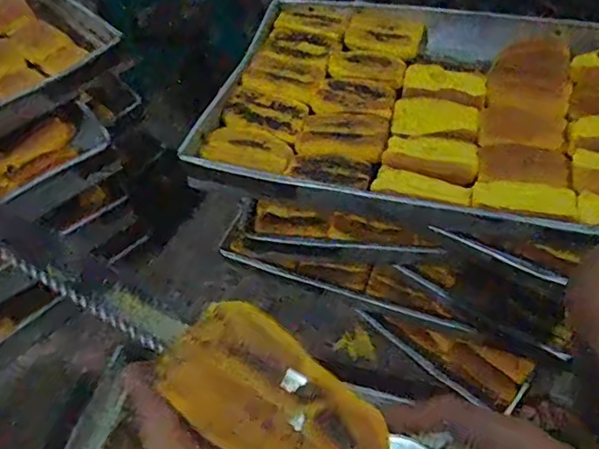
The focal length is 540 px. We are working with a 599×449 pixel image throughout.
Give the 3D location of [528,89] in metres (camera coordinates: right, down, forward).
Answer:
(0.328, -0.193, 0.742)

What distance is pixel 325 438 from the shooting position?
11.11 inches

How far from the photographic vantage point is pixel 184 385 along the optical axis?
27.8cm

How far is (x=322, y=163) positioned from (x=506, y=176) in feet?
0.75

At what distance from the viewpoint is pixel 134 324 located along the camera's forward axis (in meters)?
0.28

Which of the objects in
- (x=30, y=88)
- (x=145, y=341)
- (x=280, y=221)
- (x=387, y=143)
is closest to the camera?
(x=145, y=341)

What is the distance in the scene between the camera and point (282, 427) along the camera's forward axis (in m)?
0.28

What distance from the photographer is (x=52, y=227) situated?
0.92 m

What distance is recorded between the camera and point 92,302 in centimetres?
28.1

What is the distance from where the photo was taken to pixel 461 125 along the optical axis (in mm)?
706

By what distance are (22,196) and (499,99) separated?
2.429ft

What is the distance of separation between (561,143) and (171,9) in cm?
75.2

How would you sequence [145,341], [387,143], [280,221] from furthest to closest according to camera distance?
[280,221], [387,143], [145,341]

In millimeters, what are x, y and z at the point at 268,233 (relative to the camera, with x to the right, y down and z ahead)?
(-43, 13, 782)

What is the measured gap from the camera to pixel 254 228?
0.79m

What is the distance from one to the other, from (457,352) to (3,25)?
957mm

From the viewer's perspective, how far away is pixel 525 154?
669 millimetres

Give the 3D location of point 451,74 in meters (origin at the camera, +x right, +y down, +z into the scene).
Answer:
(0.222, -0.218, 0.764)

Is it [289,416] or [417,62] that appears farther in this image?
[417,62]

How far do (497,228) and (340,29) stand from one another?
425 millimetres

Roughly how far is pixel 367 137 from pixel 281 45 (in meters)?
0.23

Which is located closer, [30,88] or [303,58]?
[303,58]

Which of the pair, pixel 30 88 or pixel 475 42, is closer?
pixel 475 42
